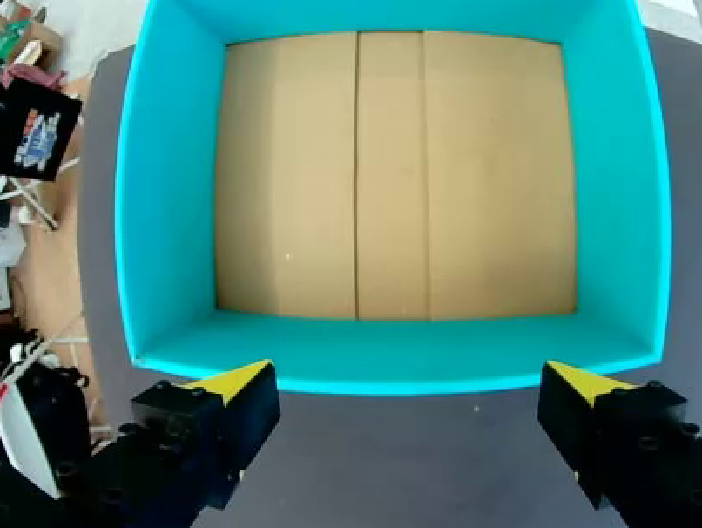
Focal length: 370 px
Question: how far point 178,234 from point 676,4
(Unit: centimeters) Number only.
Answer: 180.5

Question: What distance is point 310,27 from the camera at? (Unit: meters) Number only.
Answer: 0.306

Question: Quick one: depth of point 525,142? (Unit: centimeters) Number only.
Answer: 30.2

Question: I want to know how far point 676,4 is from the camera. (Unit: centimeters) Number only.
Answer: 74.7

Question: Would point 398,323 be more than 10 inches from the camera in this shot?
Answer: yes

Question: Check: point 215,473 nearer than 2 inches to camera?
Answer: no

